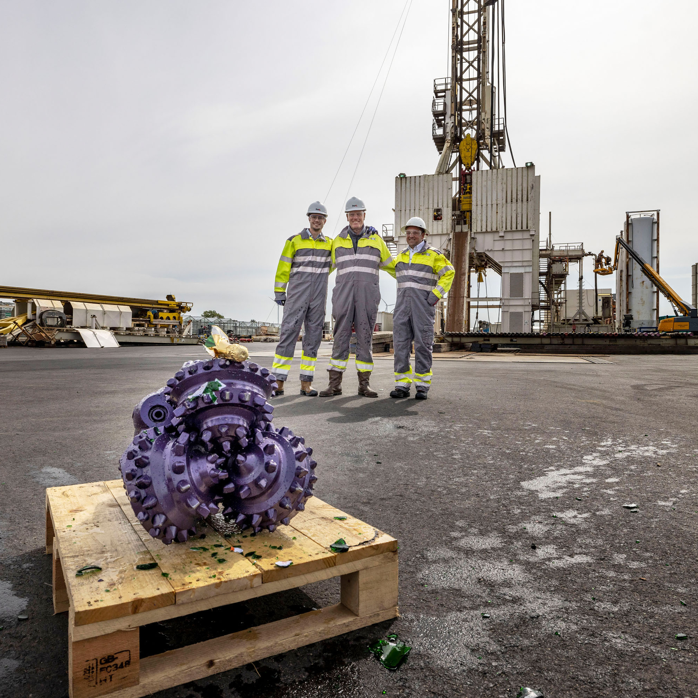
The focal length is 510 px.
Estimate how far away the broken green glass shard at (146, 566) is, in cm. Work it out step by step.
Endpoints: (136, 568), (157, 564)
Physical size ≈ 5.9 cm
Size in the image = √((157 - 136)² + (568 - 564)²) = 21 px
Depth = focal length · physical size / size in the image = 510 · 5.9 / 21 = 143.3 cm
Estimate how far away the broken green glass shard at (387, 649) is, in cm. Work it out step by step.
Endpoints: (371, 645), (397, 667)
Physical size ≈ 9.1 cm
Size in the image = √((397 - 371)² + (667 - 645)²) = 34 px
Depth = focal length · physical size / size in the image = 510 · 9.1 / 34 = 136.5 cm
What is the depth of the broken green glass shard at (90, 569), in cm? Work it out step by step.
Endpoints: (75, 574), (101, 567)
Physical size ≈ 6.9 cm
Size in the image = √((101 - 75)² + (574 - 567)²) = 27 px
Depth = focal length · physical size / size in the image = 510 · 6.9 / 27 = 130.3 cm
